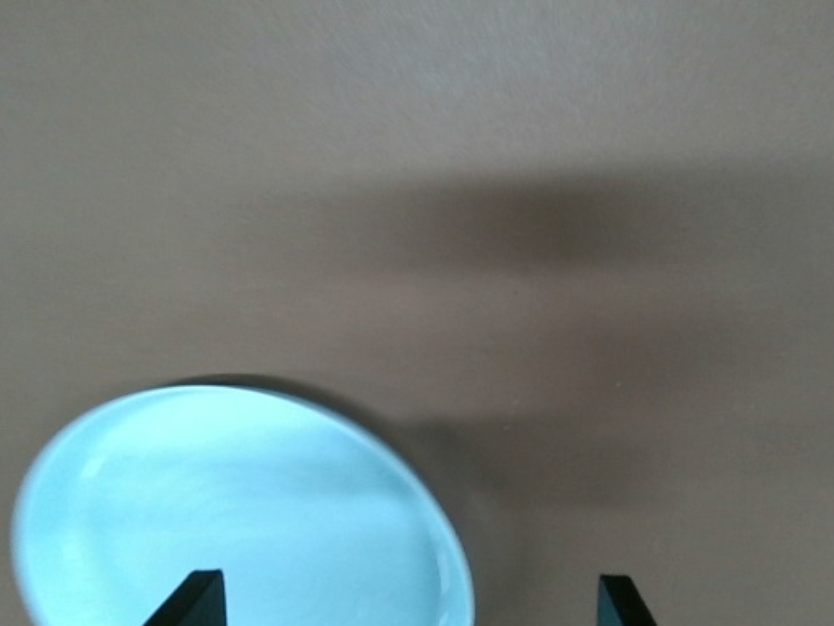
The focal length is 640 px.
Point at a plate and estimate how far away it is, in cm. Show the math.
Pixel: (172, 480)
Edges: (15, 567), (467, 567)
Size in the image = 467 - 15 = 452 px
Actual size ≈ 19.1 cm
Depth = focal length × actual size / size in the image = 640 × 19.1 / 452 = 27.0 cm
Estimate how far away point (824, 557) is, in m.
0.25
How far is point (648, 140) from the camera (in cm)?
20.3
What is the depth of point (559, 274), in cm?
22.1
